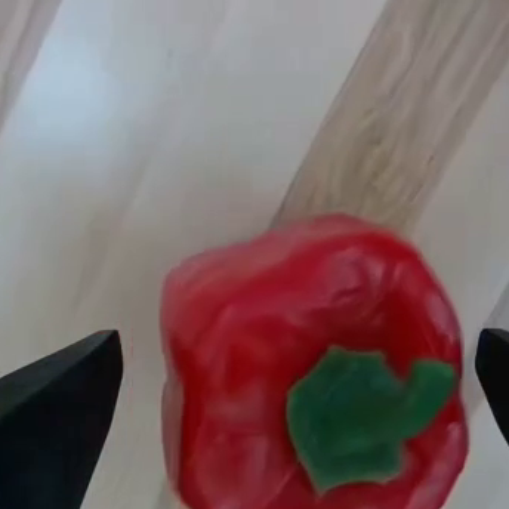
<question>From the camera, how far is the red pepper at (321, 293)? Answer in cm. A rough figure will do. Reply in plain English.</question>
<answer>The red pepper at (321, 293) sits 9 centimeters from the camera.</answer>
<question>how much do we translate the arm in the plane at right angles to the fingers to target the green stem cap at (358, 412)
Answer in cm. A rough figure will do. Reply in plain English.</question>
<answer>To aim the arm at the green stem cap at (358, 412), jog it 1 centimeter right and 0 centimeters down.</answer>
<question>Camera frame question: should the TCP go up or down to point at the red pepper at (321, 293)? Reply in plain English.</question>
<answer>Going by the hand-eye camera, the hand must shift toward the red pepper at (321, 293) up.</answer>
